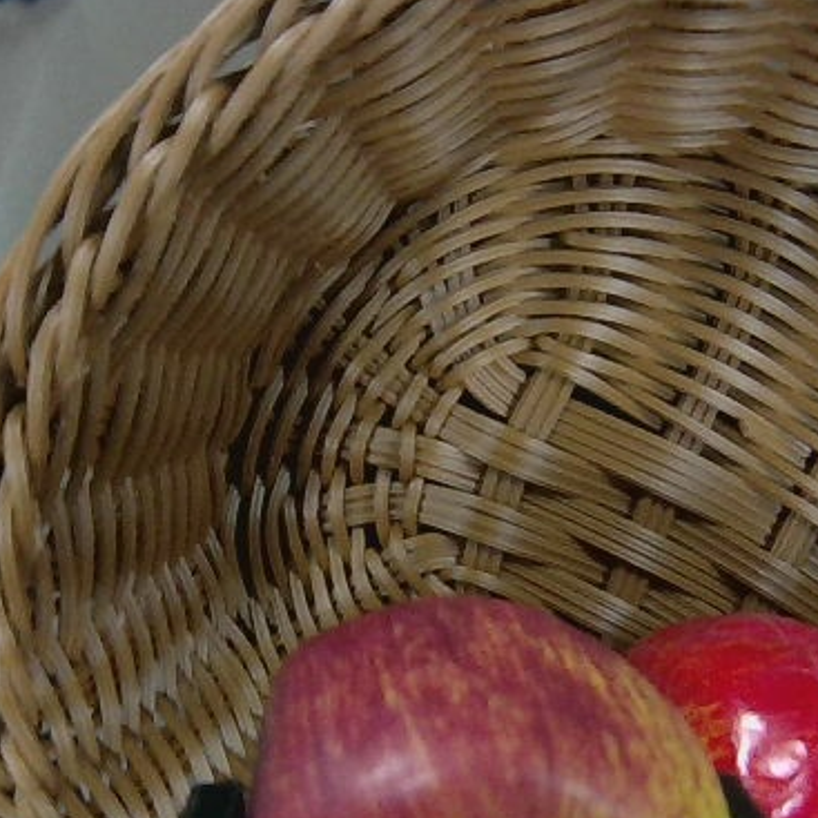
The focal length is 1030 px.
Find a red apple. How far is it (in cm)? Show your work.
Position in the image: (478, 790)
Edge pixels: (255, 793), (721, 793)
Span in the image = 721 - 255 = 466 px
True span ~ 6.0 cm
Distance = focal length * true span / span in the image = 1030 * 6.0 / 466 = 13.3 cm
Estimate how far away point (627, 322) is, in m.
0.209
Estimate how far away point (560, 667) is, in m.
0.137
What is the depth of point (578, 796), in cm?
12.4
